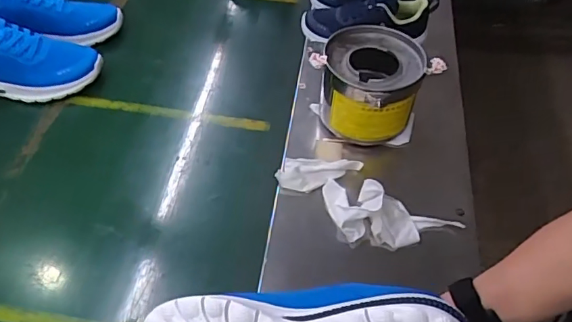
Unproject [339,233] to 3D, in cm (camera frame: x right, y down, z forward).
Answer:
(7.0, 9.3, 64.2)

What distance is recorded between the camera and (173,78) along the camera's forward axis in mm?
834

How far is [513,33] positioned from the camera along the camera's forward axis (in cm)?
183.4

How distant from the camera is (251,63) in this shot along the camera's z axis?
2.898 ft

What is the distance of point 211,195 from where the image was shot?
2.314 ft

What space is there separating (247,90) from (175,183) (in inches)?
9.09

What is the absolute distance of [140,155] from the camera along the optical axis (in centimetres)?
74.0

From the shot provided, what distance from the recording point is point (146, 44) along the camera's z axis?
0.876 m

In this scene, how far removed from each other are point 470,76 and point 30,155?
1563 mm

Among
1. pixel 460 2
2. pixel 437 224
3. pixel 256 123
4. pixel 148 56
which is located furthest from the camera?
pixel 460 2

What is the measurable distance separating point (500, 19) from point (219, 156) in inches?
57.64

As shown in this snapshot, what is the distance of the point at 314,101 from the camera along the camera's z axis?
0.771 meters

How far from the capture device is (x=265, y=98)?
0.856 metres

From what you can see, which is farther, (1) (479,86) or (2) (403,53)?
(1) (479,86)

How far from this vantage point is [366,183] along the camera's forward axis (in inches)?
25.85

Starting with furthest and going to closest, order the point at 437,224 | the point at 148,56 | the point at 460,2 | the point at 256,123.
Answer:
the point at 460,2 > the point at 148,56 > the point at 256,123 > the point at 437,224

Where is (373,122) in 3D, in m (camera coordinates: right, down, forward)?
(0.119, -0.053, 0.676)

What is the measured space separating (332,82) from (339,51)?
79 millimetres

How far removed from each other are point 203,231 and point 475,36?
150.8 cm

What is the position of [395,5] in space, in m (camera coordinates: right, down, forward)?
(0.177, -0.252, 0.805)

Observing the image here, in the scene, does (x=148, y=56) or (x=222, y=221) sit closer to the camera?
(x=222, y=221)

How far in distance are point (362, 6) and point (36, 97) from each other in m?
0.540
